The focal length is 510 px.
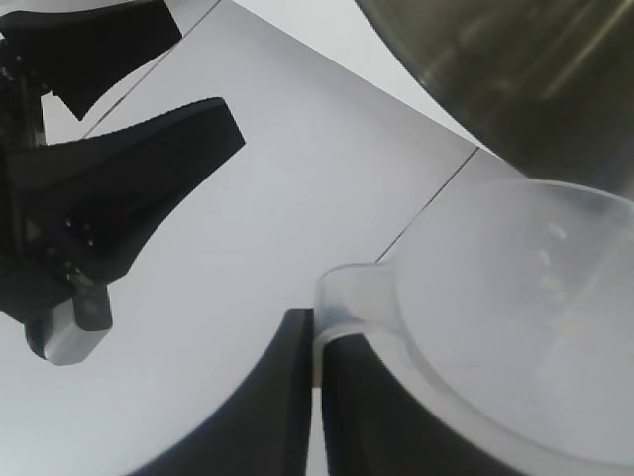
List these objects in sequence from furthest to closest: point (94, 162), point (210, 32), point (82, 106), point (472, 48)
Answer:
point (210, 32)
point (82, 106)
point (472, 48)
point (94, 162)

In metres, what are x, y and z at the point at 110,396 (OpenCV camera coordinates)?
(-0.218, 0.175, 0.527)

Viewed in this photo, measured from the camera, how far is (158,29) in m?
0.27

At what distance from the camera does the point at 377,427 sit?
7.3cm

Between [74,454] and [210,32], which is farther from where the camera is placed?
[210,32]

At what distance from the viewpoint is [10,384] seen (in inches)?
22.12

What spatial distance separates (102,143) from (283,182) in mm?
416

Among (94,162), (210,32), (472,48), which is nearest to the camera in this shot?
(94,162)

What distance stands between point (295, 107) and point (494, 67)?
441 mm

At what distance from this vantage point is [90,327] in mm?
228

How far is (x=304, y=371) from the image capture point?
9.3cm

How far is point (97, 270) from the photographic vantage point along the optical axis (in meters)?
0.18

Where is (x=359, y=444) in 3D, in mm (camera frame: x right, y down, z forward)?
(5, 29, 68)

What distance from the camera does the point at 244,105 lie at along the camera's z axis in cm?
63.8

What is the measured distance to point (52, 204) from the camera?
159mm

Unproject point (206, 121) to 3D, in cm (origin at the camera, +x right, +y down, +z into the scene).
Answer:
(-4.0, -3.5, 17.5)

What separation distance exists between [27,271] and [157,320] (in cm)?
39.7

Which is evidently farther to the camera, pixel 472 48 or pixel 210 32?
pixel 210 32

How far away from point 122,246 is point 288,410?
0.404 feet

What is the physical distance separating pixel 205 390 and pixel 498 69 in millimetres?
421

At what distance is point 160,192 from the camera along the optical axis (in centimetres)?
17.9

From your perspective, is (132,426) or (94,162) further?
(132,426)

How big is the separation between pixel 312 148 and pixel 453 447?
1.748 ft
